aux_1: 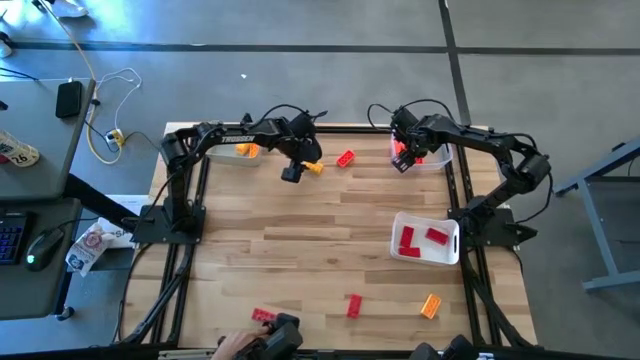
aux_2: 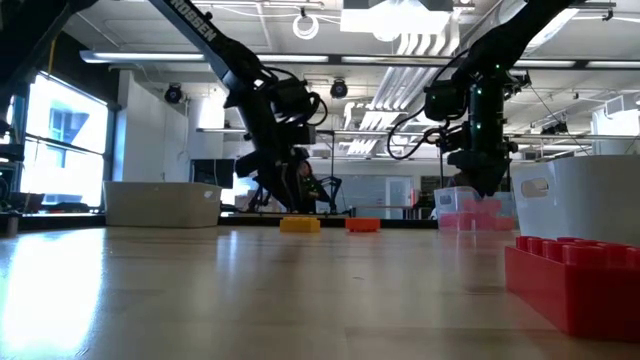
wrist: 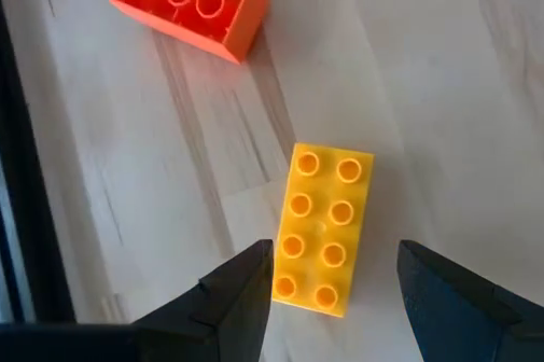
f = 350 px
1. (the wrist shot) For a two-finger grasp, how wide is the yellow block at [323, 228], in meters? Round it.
0.03 m
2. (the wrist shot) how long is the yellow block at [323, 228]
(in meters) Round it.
0.06 m
